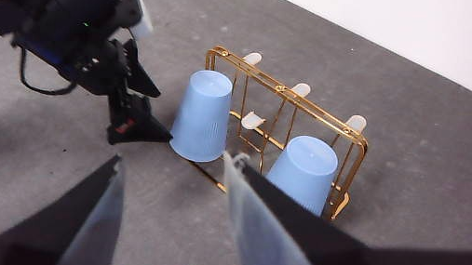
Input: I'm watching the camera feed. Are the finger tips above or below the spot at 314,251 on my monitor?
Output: above
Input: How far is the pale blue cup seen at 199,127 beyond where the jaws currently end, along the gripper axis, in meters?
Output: about 0.380 m
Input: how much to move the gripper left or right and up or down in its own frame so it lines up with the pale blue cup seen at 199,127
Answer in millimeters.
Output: 23 mm right, 177 mm down
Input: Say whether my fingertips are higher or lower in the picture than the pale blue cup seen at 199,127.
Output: lower
